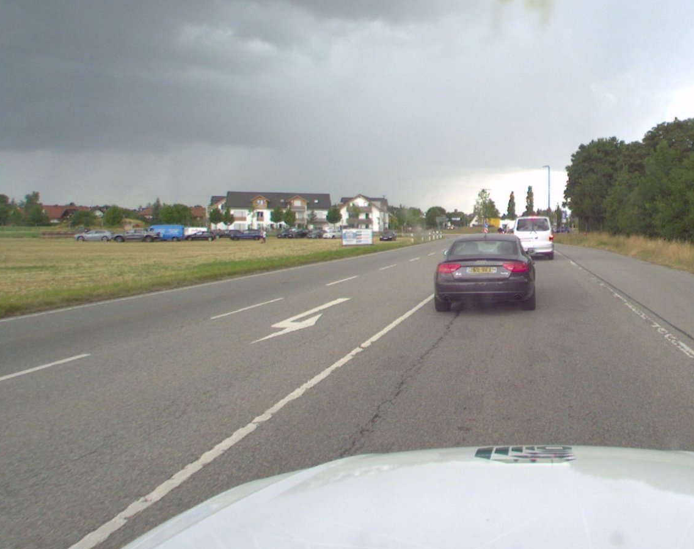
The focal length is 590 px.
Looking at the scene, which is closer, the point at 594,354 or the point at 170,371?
the point at 594,354

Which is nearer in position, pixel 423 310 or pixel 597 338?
pixel 597 338

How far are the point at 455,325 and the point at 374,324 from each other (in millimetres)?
1316

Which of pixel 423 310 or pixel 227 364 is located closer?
pixel 227 364

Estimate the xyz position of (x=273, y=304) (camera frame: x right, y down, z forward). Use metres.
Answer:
(-1.35, 0.59, 13.42)

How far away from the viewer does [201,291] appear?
56.6 ft

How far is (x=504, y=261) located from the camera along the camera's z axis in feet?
31.5

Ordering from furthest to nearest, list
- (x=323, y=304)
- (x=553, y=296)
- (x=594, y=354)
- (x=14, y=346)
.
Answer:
1. (x=323, y=304)
2. (x=553, y=296)
3. (x=14, y=346)
4. (x=594, y=354)

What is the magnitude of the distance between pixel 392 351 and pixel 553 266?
15.3 metres

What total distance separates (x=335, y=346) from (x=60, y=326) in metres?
5.67

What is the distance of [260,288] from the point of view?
17232 mm

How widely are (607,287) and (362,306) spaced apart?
5.95 meters

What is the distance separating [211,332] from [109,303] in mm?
6200

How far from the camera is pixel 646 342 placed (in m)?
6.95

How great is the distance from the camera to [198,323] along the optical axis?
11271mm

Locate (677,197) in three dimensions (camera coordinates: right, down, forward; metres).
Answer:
(21.82, -4.93, 35.25)

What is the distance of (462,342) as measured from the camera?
7.90m

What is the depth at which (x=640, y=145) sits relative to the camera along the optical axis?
188ft

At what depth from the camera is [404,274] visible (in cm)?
2027

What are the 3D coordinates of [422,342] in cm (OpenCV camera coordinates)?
(104, 89, 799)

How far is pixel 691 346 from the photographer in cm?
653

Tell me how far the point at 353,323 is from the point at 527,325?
291 centimetres

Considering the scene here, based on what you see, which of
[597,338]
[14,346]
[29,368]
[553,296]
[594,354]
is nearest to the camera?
[594,354]
